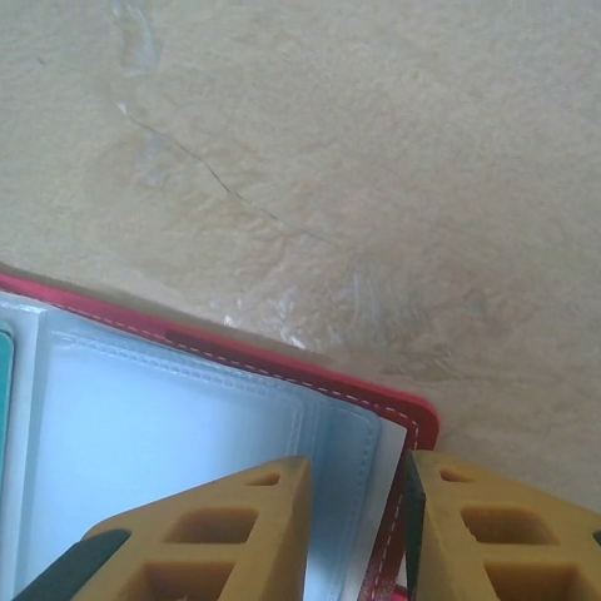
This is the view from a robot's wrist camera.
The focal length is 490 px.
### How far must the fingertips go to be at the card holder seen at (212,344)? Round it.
0.04 m

